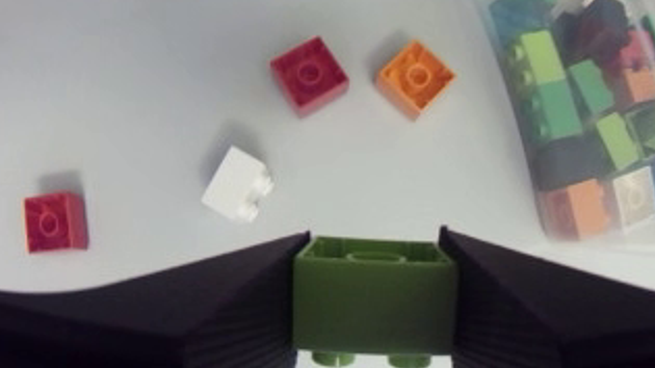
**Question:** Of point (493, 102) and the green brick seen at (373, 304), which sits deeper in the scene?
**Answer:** point (493, 102)

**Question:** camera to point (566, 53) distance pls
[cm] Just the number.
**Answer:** 18.5

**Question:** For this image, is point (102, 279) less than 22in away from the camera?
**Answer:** Yes

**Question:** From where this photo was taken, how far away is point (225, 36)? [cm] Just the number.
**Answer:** 27.2

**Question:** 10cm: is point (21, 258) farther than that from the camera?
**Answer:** Yes

